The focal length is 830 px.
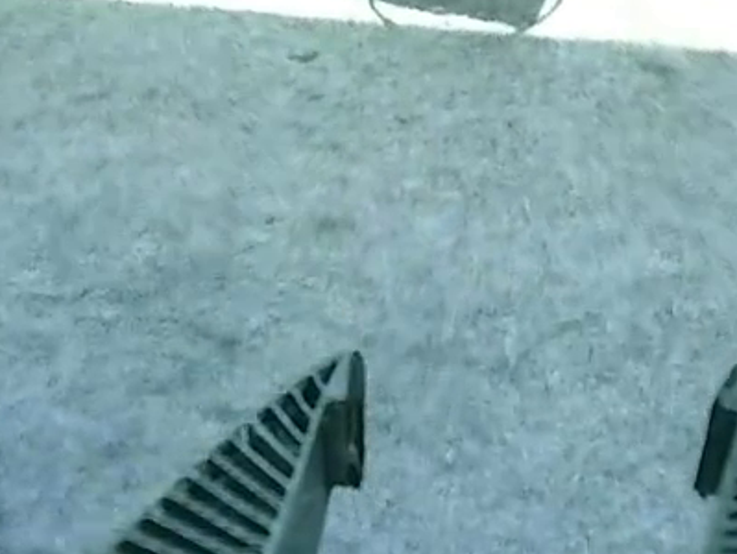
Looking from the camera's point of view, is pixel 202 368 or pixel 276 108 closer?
pixel 202 368

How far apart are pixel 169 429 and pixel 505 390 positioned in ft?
0.372

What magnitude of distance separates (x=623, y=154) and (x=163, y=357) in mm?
194

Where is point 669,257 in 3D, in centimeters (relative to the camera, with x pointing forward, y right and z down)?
(30.1, 11.1, -0.7)

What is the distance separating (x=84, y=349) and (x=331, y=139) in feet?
0.419

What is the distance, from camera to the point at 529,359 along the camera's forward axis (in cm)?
28.6

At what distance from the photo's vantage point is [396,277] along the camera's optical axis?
31.1 cm

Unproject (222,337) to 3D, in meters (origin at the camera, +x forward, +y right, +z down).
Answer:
(0.307, -0.052, 0.021)

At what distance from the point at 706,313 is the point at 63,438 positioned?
22.4 centimetres

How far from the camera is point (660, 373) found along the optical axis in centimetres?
27.7

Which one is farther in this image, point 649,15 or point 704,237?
point 649,15

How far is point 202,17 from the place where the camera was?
0.408 m

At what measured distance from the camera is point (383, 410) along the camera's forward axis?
0.929 ft

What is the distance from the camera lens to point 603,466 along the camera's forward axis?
26.3cm

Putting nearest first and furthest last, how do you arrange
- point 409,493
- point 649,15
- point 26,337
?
1. point 409,493
2. point 26,337
3. point 649,15

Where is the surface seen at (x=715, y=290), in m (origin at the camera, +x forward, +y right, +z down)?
(0.291, 0.124, 0.005)

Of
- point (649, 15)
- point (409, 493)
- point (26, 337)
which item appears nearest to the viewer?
point (409, 493)

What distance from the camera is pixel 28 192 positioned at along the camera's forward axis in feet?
1.174

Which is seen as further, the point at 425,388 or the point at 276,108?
the point at 276,108

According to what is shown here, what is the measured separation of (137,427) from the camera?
29.2 centimetres

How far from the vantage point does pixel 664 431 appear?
0.266 metres

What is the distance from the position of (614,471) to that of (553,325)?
5.4cm

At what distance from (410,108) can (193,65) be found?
0.353ft
